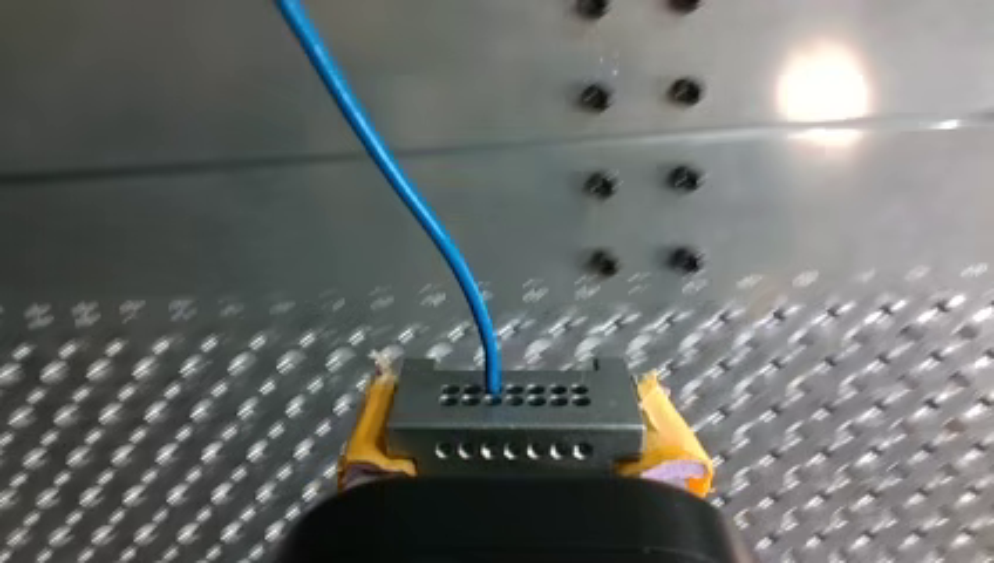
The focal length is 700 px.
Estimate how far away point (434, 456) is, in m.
0.112
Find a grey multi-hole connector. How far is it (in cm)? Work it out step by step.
Pixel: (561, 421)
Opposite edges: (387, 417), (641, 417)
Span in the image = 641 - 387 = 254 px
True span ~ 4.0 cm
Distance = focal length * true span / span in the image = 700 * 4.0 / 254 = 11.0 cm
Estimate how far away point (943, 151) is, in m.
0.245
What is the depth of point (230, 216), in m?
0.266
